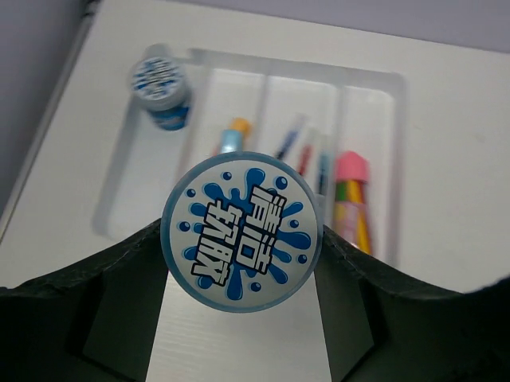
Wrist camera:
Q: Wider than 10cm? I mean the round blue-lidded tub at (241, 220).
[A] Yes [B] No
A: [B] No
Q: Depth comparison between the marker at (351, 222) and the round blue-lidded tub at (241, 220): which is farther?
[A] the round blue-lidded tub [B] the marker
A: [B] the marker
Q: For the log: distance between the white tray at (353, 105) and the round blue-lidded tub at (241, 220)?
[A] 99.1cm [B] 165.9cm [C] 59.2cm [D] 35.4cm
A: [D] 35.4cm
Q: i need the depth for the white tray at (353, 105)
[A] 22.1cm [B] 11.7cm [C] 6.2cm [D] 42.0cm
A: [D] 42.0cm
